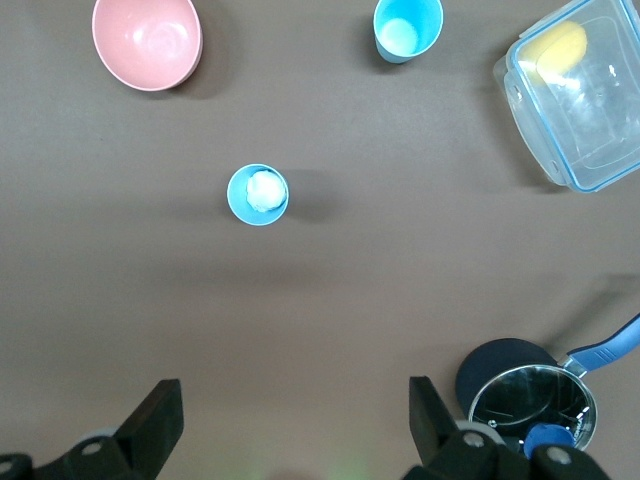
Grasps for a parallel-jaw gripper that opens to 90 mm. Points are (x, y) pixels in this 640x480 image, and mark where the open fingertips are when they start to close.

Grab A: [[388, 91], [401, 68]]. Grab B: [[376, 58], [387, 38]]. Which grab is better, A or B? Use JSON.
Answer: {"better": "B", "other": "finger_hits_object"}

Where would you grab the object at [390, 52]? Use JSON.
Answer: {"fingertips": [[382, 63], [394, 43]]}

